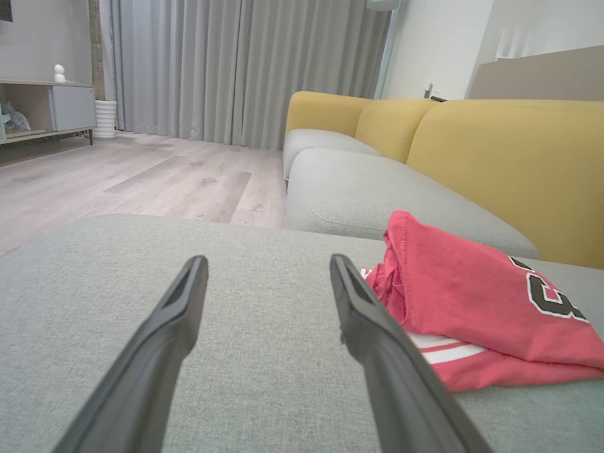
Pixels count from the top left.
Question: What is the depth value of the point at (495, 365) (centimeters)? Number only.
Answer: 24.1

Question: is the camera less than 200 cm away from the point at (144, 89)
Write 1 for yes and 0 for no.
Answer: 0

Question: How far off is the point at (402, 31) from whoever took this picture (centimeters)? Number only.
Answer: 297.0

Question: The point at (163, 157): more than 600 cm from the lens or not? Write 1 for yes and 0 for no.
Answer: 0

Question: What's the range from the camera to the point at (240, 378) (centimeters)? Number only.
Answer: 20.6

